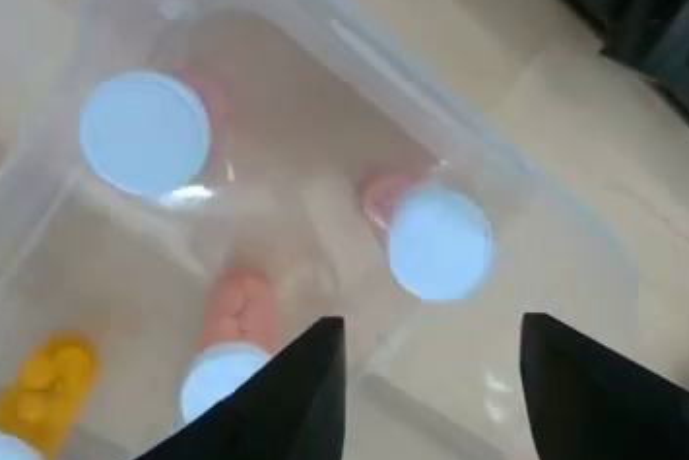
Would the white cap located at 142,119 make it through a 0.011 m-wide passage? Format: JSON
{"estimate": false}
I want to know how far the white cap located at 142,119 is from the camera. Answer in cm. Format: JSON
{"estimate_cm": 13.5}
